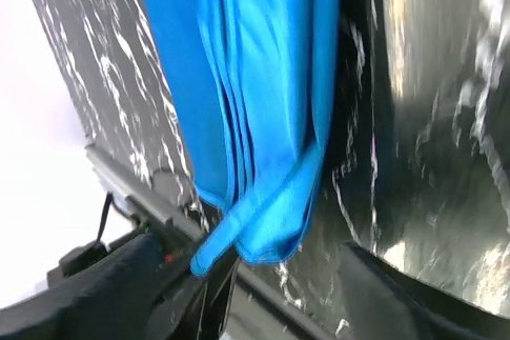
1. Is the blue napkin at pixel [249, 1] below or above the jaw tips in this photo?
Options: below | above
above
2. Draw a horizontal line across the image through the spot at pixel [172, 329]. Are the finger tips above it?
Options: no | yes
yes
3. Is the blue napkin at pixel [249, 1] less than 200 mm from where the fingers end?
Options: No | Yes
Yes
